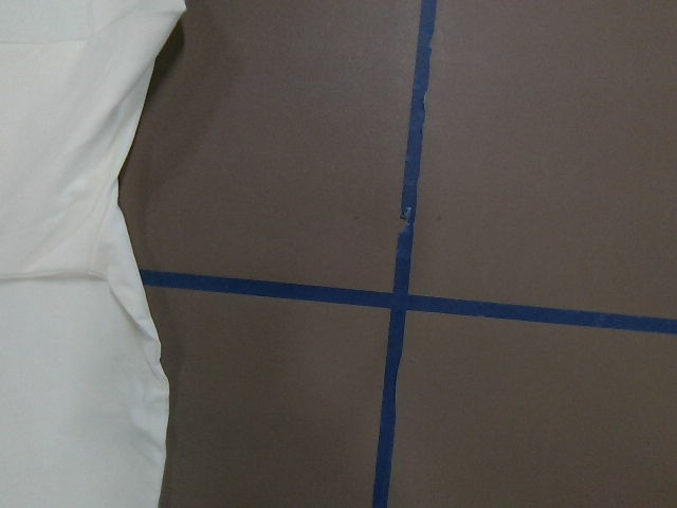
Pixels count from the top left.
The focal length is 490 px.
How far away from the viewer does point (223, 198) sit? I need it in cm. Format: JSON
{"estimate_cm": 32.0}
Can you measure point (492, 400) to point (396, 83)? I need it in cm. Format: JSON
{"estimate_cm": 21.9}
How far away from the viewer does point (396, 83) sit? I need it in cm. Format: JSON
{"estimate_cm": 32.6}
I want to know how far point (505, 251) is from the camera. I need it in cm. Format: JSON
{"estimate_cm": 32.4}
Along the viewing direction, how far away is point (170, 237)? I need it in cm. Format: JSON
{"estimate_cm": 31.8}
